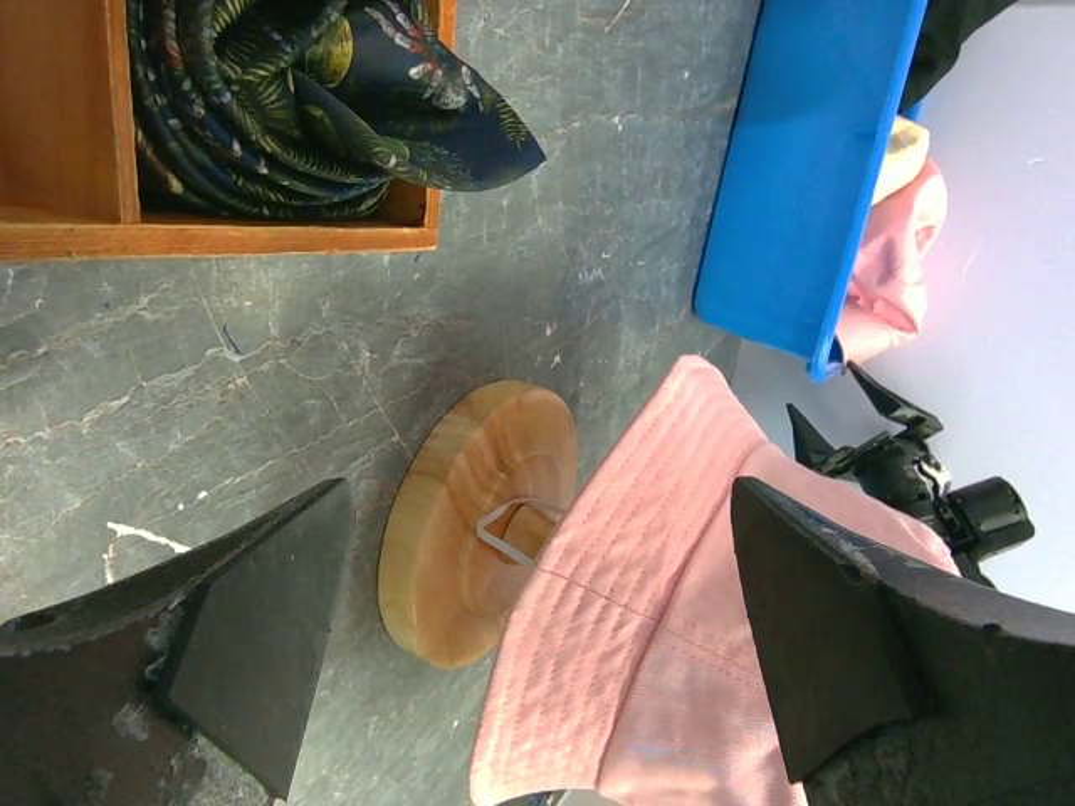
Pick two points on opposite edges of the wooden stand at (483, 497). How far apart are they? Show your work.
True size ≈ 14.1 cm
Opposite edges: (405, 649), (540, 388)
Size in pixels = sqrt((540 - 405)^2 + (649 - 388)^2) = 294 px
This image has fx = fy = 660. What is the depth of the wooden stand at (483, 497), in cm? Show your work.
Distance from the camera = focal length * true size / size in pixels = 660 * 14.1 / 294 = 31.7 cm
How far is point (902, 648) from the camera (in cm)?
7.7
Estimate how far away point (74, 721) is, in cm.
6.1
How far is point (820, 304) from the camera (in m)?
0.518
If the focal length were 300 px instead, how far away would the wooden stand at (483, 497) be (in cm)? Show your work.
Distance from the camera = focal length * true size / size in pixels = 300 * 14.1 / 294 = 14.4 cm
